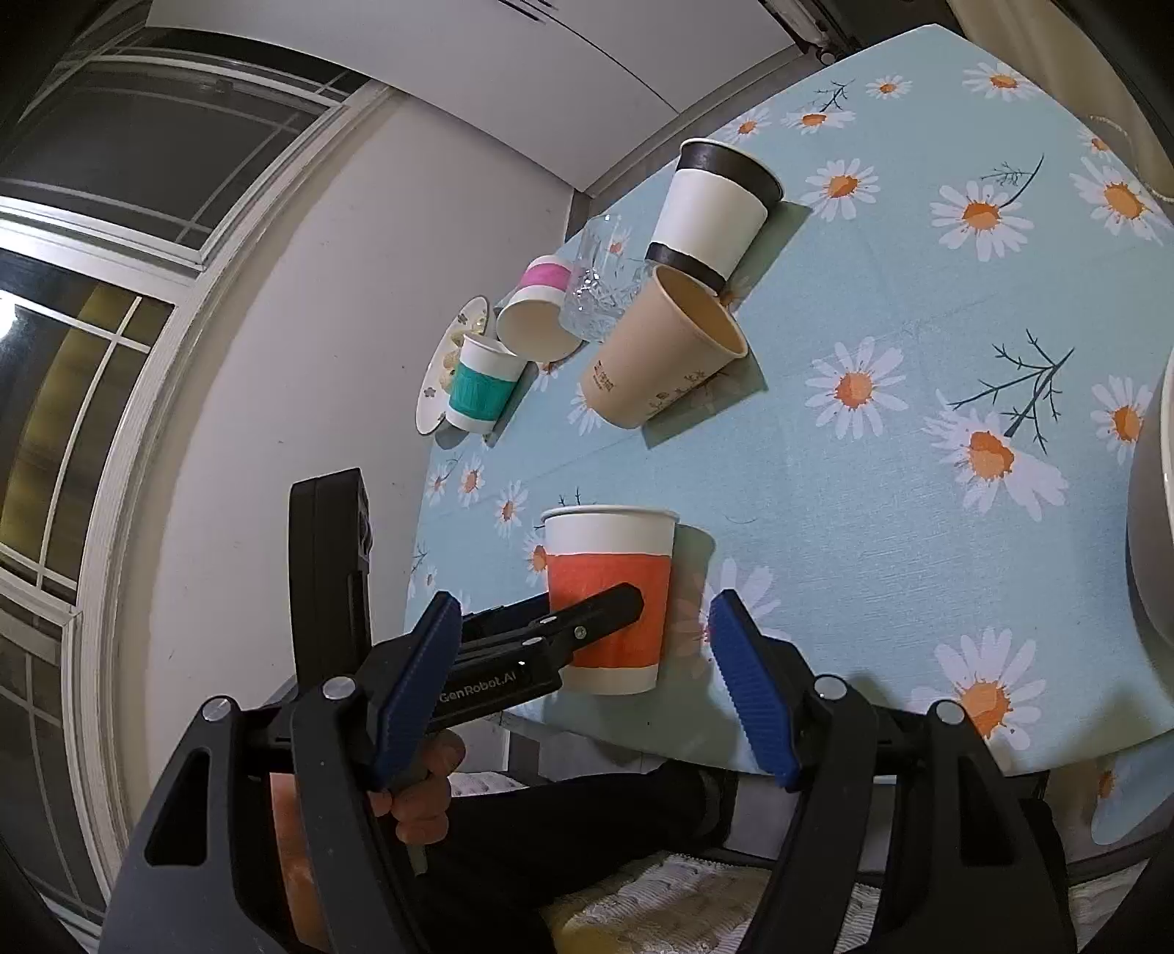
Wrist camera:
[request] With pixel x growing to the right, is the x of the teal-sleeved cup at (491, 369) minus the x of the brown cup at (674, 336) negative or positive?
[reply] negative
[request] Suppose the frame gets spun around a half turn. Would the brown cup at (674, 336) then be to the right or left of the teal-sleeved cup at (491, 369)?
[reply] left
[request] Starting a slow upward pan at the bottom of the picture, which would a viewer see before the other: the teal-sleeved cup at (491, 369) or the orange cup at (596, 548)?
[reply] the orange cup
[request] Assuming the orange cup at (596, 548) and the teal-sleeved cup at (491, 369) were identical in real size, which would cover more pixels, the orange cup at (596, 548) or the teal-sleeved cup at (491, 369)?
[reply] the orange cup
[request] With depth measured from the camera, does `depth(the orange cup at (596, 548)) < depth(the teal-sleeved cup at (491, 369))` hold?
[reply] yes
